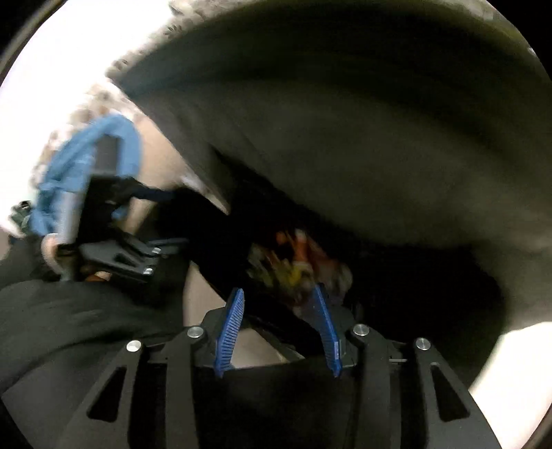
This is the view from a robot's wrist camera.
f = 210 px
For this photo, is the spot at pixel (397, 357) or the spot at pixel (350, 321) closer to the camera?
spot at pixel (397, 357)
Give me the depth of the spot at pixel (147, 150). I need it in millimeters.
712
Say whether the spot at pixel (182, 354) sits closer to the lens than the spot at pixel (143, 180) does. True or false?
true
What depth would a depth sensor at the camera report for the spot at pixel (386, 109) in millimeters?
63
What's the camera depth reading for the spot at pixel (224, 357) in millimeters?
75
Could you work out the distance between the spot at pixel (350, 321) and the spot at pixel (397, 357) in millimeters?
28
